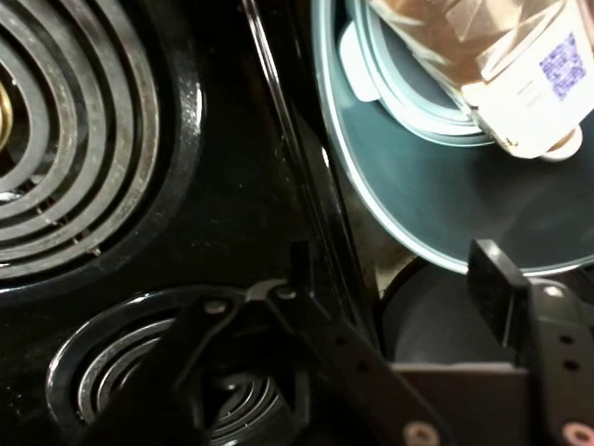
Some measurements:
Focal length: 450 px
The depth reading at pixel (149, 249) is eleven inches.
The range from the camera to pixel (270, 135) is ten inches.
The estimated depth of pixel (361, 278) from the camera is thirteen inches.
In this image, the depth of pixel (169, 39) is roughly eight inches.
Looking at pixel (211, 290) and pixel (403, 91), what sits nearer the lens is pixel (403, 91).
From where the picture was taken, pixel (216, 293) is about twelve inches away.
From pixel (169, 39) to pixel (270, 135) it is three inches.
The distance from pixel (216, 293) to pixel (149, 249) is two inches.
